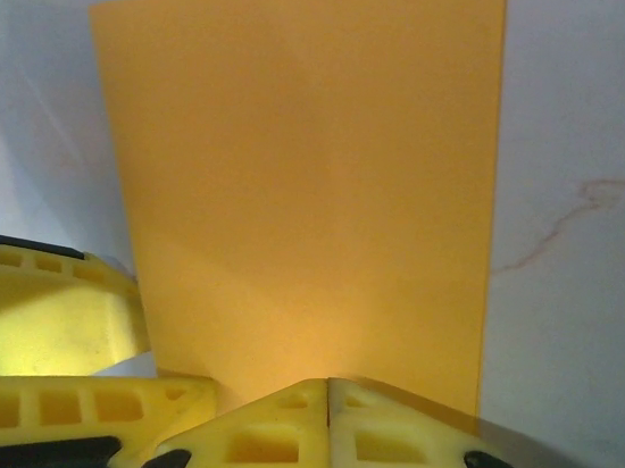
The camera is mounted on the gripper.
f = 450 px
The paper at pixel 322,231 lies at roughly 9.2 centimetres from the camera.
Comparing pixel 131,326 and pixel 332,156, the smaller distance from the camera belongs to pixel 332,156.
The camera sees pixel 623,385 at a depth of 6.3 centimetres.
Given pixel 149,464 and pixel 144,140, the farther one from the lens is pixel 144,140.
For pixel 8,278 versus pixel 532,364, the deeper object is pixel 8,278.
